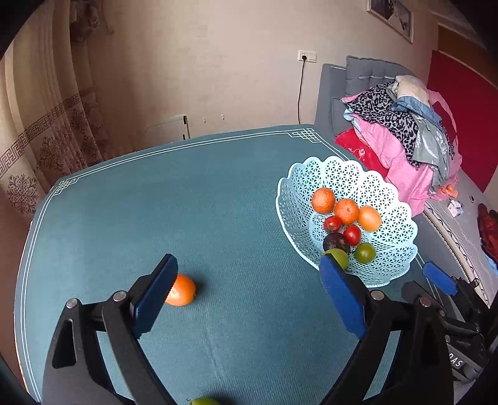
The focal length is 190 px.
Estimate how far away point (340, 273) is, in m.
0.085
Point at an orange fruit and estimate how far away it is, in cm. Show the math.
Location: (322, 198)
Edges: (323, 187), (323, 214)
Span in the image = 214 - 187 = 27 px
Actual span: about 3.8 cm
Distance = focal length * actual span / span in the image = 190 * 3.8 / 27 = 26.7 cm
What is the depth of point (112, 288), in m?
0.188
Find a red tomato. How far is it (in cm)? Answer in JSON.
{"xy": [351, 234], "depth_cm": 22.5}
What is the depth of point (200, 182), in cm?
32.9
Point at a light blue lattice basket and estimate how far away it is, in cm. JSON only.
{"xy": [346, 179], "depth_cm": 29.4}
